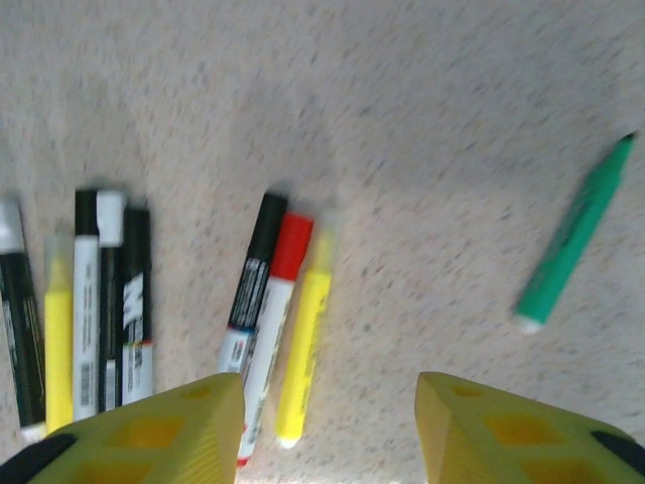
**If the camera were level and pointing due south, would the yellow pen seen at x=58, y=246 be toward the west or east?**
east

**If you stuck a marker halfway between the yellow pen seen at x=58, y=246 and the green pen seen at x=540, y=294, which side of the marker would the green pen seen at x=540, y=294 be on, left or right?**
right

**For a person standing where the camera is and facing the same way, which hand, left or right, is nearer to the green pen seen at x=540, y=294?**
right

